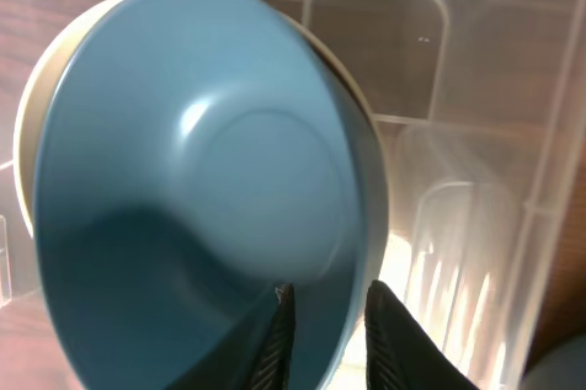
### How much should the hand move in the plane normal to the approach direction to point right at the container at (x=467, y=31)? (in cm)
7.3 cm to the right, 5.0 cm up.

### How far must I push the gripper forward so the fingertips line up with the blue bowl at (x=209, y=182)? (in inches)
3.4 in.

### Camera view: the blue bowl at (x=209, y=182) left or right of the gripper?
Left.

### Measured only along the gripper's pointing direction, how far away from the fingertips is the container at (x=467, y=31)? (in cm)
14.5 cm.

